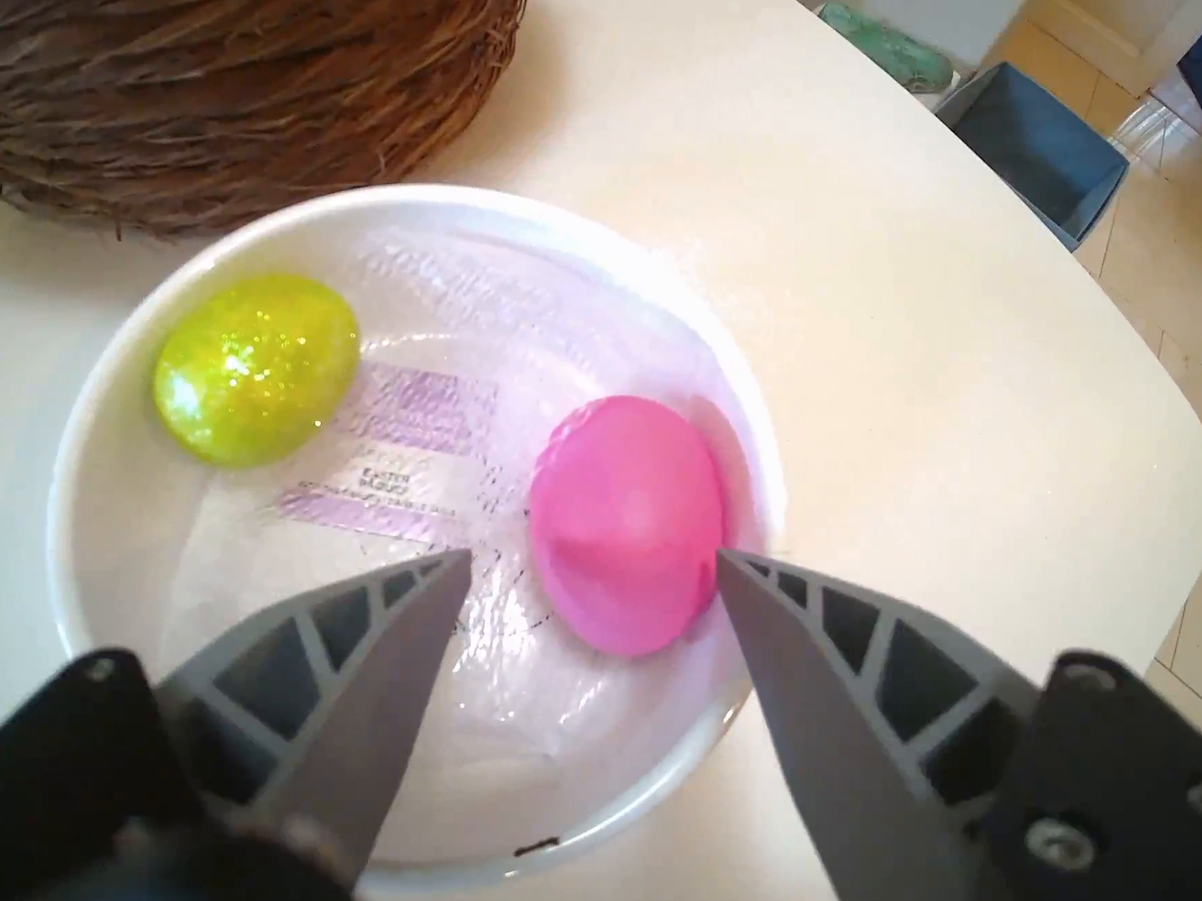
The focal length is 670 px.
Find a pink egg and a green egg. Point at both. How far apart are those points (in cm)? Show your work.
Pink egg: pixel (623, 494), depth ≈ 12.7 cm
Green egg: pixel (256, 367), depth ≈ 12.5 cm
Gap across the image ≈ 7.5 cm
Depth gap = 12.7 - 12.5 = 0.2 cm
Straight-line distance = √(gap across the image² + depth gap²) = √(7.5² + 0.2²) = 7.5 cm
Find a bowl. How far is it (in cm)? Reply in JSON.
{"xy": [501, 310], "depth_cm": 16.9}
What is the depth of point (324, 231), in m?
0.147
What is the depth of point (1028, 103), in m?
1.218
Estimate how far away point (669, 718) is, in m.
0.118
